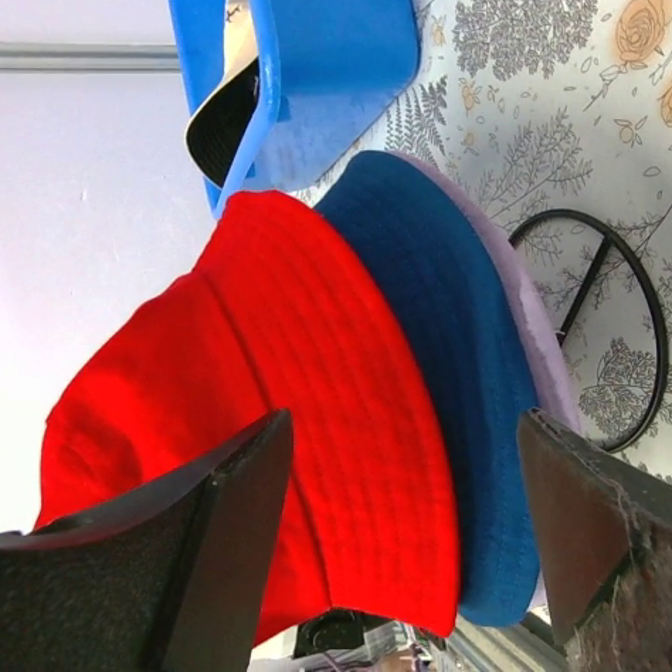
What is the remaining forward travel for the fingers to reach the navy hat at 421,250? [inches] 3in
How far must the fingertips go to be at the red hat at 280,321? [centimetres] 7cm
